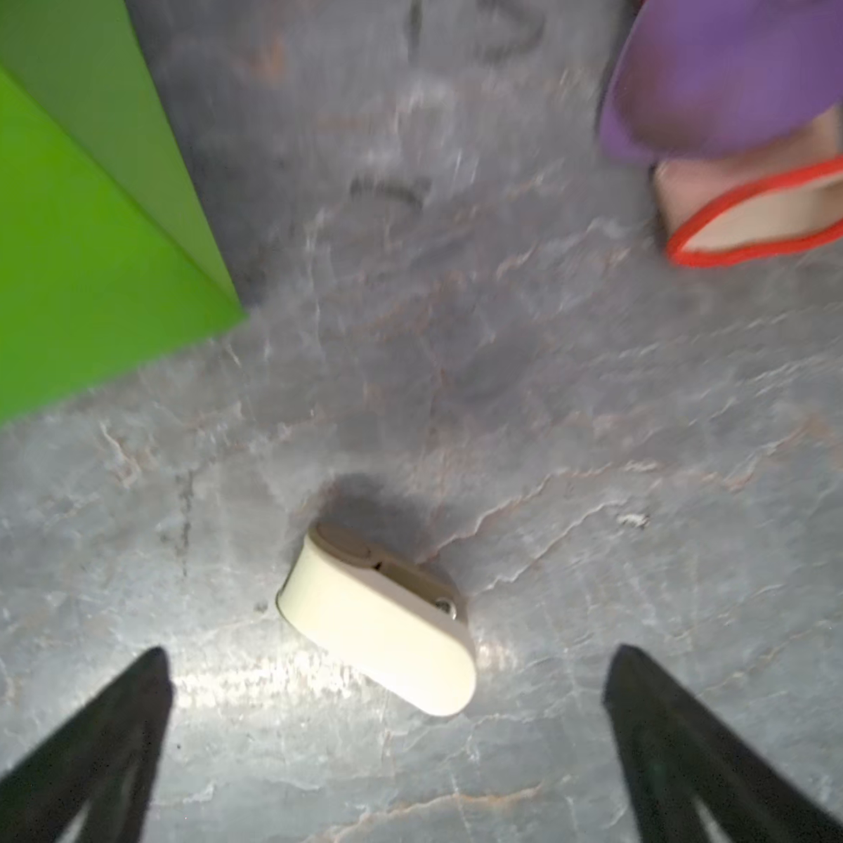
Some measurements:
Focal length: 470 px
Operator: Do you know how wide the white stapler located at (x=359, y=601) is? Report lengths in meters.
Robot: Around 0.041 m.
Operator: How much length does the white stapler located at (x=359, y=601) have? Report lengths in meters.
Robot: Around 0.065 m.
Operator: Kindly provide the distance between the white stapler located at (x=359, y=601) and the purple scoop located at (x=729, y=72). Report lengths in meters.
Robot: Around 0.204 m.
